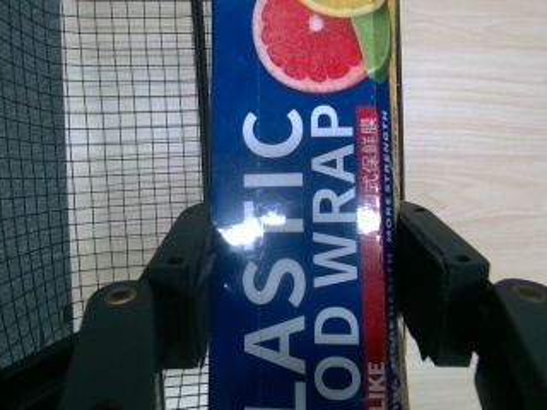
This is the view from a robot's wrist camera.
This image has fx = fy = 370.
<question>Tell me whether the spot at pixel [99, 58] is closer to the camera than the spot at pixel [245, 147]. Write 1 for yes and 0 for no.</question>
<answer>0</answer>
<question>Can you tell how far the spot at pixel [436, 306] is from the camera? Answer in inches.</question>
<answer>2.9in</answer>
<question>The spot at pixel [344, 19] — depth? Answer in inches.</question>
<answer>3.4in</answer>
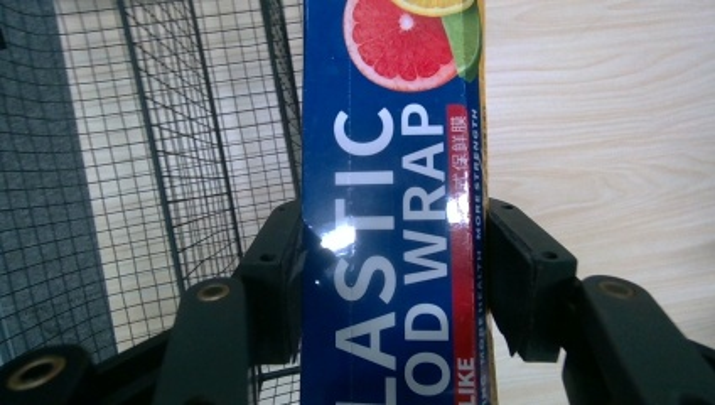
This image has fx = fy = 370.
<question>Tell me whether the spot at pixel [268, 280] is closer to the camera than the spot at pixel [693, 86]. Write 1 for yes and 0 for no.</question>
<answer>1</answer>
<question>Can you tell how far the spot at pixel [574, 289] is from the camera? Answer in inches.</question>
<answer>2.8in</answer>
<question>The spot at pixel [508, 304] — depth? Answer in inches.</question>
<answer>3.1in</answer>
